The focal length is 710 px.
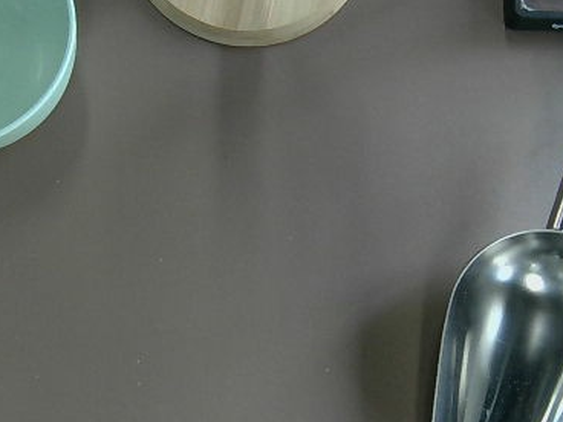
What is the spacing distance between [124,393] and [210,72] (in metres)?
0.195

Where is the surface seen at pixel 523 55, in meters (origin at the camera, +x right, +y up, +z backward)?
(0.149, 0.095, -0.445)

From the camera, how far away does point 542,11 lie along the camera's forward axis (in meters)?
0.437

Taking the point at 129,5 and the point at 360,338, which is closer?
the point at 360,338

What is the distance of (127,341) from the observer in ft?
1.286

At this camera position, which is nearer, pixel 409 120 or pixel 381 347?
pixel 381 347

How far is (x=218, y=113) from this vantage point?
0.426m

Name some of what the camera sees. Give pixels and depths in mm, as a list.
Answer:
- metal scoop [536, 364]: 378 mm

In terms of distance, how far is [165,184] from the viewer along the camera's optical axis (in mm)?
414

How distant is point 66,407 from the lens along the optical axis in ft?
1.253

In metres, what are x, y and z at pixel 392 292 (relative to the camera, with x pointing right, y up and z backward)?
(0.064, -0.047, -0.406)

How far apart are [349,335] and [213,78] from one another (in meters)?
0.173

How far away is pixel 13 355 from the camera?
1.269 ft

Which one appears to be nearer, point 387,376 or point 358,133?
point 387,376

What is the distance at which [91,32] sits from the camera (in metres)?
0.433

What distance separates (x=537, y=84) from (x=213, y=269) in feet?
0.747

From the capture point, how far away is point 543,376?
14.75 inches

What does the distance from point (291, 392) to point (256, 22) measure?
0.717 feet
